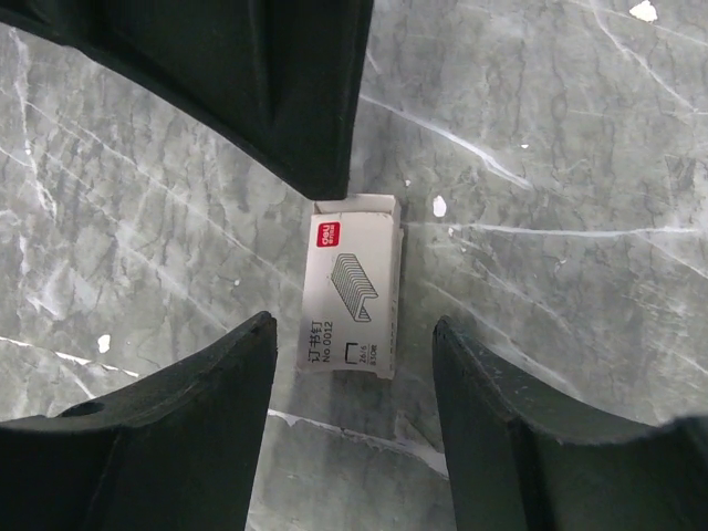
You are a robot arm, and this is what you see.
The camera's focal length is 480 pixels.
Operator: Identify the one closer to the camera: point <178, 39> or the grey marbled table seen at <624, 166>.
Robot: Point <178, 39>.
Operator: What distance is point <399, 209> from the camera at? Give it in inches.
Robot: 6.6 inches.
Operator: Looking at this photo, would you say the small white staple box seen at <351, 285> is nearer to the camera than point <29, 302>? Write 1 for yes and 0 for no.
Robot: 1
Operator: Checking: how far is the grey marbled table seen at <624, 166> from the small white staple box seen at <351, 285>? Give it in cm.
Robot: 10.4 centimeters.
